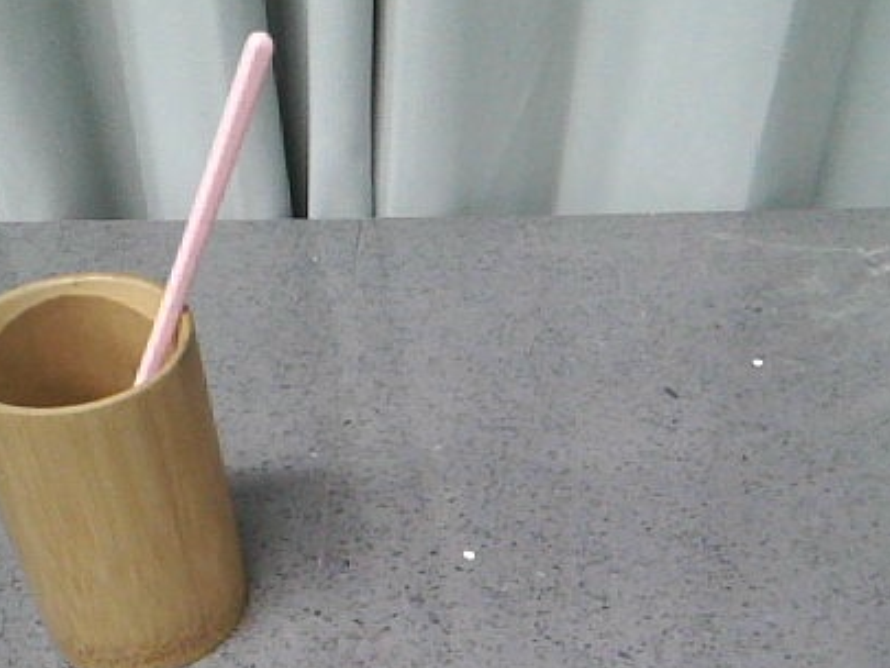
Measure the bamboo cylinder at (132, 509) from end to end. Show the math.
Real size ≈ 14.8 cm
Opposite edges: (42, 282), (192, 660)
Size in the image = √((192 - 42)² + (660 - 282)²) = 407 px
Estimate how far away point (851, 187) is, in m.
0.72
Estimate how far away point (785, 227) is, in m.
0.67
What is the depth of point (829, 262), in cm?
63.7
